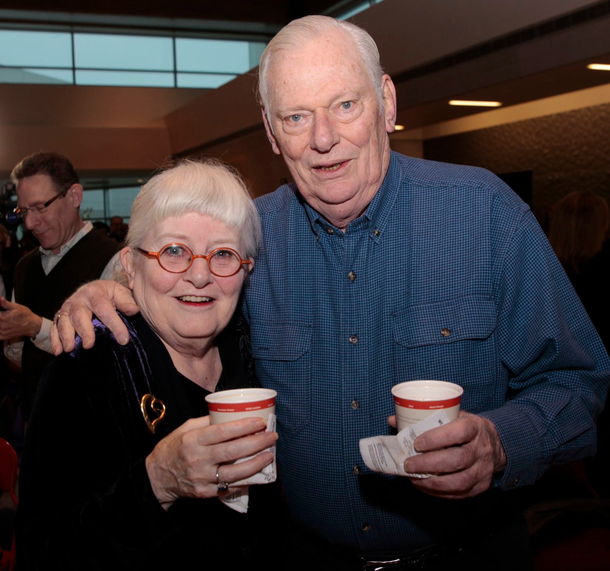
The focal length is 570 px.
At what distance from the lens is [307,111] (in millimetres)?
1715

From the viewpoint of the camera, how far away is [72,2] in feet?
46.0

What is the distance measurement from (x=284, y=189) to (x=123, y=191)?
32.3 feet

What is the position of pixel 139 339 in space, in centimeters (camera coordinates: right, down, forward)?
(-48, 16, 167)

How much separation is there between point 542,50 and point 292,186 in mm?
3896

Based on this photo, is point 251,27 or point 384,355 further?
point 251,27

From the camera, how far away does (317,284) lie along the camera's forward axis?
72.6 inches

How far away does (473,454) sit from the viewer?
127cm

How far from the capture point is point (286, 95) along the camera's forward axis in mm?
1714

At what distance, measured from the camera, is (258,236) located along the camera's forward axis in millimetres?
1913

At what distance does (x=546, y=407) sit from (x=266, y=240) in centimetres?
103

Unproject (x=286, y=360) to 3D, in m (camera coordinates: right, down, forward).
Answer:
(-0.06, 0.24, 1.81)

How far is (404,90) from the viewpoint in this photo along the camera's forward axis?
6.80 meters

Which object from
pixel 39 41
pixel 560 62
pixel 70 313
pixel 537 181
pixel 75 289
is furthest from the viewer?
pixel 39 41

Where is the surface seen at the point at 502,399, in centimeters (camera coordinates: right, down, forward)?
(60, 34, 173)

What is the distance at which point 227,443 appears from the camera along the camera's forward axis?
1184 mm

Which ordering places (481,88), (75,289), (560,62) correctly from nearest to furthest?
(75,289) < (560,62) < (481,88)

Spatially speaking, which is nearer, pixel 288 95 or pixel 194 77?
pixel 288 95

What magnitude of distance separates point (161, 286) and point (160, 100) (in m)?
12.0

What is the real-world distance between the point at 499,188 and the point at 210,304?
0.94 meters

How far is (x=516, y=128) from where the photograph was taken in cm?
820

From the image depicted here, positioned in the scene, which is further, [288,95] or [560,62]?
[560,62]

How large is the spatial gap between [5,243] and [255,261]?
441 centimetres
